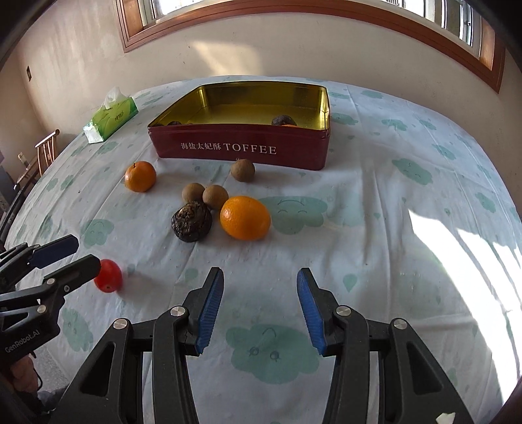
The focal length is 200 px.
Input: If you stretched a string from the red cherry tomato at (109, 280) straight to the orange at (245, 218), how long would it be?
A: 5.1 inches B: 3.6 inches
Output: A
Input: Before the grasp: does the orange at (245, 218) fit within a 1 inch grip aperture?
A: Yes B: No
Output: B
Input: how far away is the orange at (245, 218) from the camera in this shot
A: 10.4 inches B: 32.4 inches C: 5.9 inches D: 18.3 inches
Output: C
